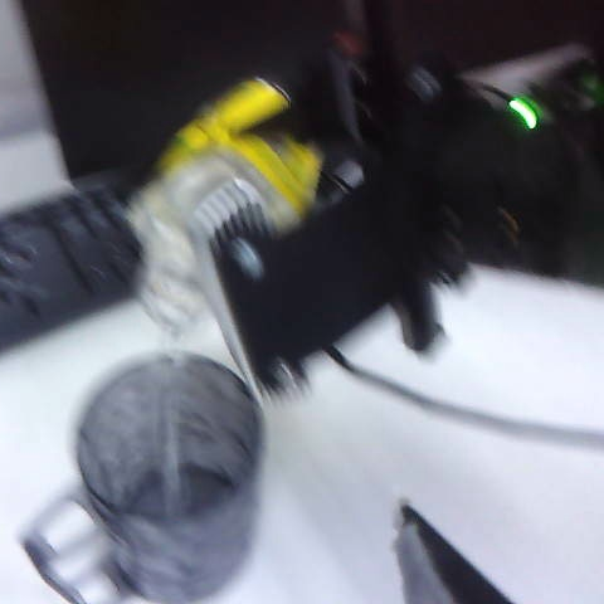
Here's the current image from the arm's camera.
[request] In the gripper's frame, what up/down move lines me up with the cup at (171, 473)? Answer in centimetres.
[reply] 16 cm down.
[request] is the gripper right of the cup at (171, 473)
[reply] Yes.
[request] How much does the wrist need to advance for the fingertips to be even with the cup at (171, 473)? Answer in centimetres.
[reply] 17 cm.
